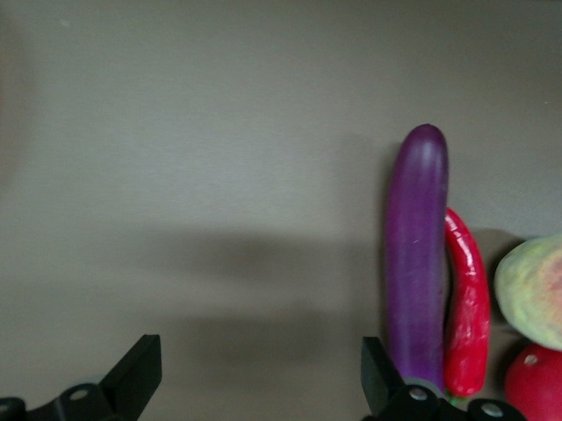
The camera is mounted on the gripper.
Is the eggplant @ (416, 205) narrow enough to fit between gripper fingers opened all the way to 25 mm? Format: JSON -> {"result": false}
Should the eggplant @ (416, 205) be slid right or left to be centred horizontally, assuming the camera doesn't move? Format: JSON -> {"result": "left"}
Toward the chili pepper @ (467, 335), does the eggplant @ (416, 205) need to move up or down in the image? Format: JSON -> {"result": "down"}
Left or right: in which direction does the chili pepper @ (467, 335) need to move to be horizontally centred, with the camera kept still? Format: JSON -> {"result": "left"}
